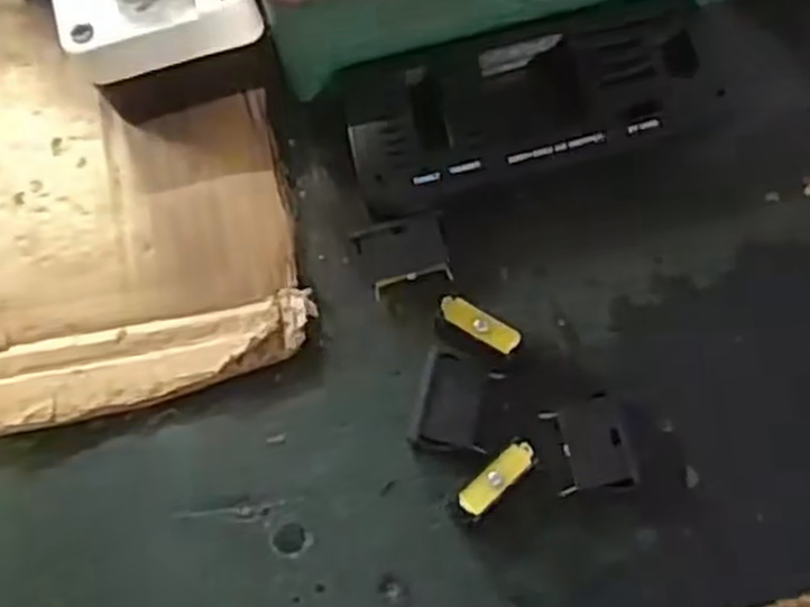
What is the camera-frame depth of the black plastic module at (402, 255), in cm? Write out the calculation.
Edge pixels: (359, 263), (448, 247)
Physical size across the view ≈ 3.5 cm
Size in the image = sqrt((448 - 359)^2 + (263 - 247)^2) = 90 px
Focal length ≈ 900 px
Depth = focal length * physical size / size in the image = 900 * 3.5 / 90 = 35.0 cm
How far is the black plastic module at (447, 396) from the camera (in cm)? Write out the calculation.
Edge pixels: (444, 350), (444, 454)
Physical size across the view ≈ 3.8 cm
Size in the image = 454 - 350 = 104 px
Depth = focal length * physical size / size in the image = 900 * 3.8 / 104 = 32.9 cm
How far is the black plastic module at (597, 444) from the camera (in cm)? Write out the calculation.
Edge pixels: (579, 400), (605, 490)
Physical size across the view ≈ 3.4 cm
Size in the image = sqrt((605 - 579)^2 + (490 - 400)^2) = 94 px
Depth = focal length * physical size / size in the image = 900 * 3.4 / 94 = 32.6 cm
